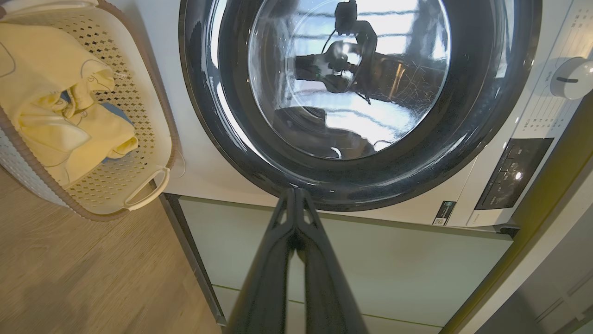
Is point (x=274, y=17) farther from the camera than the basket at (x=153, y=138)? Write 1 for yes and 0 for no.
0
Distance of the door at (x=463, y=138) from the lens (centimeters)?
33.7 cm, roughly.
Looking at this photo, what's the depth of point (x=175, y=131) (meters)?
0.464 m from the camera.
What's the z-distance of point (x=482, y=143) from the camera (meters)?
Looks like 0.326 m.
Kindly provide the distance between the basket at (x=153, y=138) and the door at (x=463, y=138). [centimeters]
~55.9 cm
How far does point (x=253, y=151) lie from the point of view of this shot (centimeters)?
Roughly 41.0 cm from the viewpoint.
